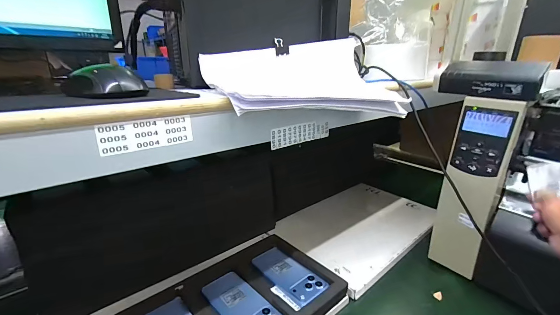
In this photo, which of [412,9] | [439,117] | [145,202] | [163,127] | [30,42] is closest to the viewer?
[163,127]

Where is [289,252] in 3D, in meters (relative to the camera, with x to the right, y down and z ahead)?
(0.022, 0.207, 0.599)

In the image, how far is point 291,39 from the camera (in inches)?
20.49

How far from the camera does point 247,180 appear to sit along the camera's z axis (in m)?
0.848

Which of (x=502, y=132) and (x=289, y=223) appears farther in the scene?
(x=289, y=223)

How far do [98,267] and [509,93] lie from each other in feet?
2.724

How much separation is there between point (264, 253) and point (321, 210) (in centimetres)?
26.8

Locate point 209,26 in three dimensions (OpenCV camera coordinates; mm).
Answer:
(-121, -226, 474)

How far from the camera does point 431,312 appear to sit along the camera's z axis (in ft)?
1.743

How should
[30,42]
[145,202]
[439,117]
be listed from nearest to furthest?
[30,42]
[439,117]
[145,202]

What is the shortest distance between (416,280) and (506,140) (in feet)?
1.075

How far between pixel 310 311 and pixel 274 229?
27.5 centimetres

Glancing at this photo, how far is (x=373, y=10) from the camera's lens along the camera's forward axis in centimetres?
68.7

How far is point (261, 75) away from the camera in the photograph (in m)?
0.471

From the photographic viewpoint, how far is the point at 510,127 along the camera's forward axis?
46.1 cm

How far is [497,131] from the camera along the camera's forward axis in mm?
474

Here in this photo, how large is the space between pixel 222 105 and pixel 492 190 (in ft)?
1.594

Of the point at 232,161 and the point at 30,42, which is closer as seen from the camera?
the point at 30,42

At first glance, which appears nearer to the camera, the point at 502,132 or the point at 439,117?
the point at 502,132

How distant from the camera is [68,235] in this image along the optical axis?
1.745 feet

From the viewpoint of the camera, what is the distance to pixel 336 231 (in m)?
0.787

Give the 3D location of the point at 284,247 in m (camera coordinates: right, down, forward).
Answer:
(0.009, 0.201, 0.611)

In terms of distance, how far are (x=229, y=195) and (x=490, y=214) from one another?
625mm
